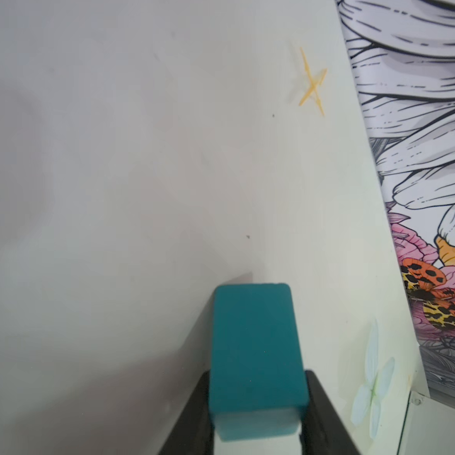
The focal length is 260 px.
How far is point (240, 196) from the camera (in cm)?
10.5
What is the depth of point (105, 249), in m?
0.071
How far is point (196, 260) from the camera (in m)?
0.092
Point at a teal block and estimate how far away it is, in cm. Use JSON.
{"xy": [258, 396], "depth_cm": 7.6}
